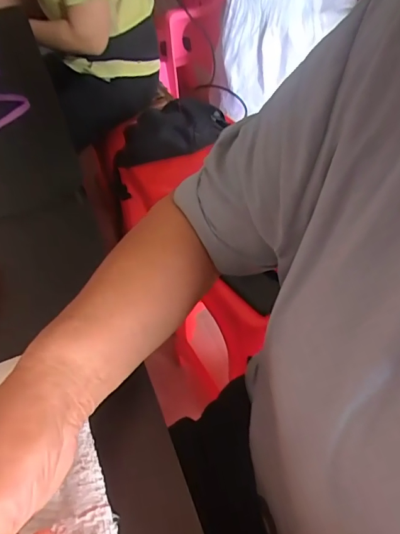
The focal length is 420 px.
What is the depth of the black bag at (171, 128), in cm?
98.0
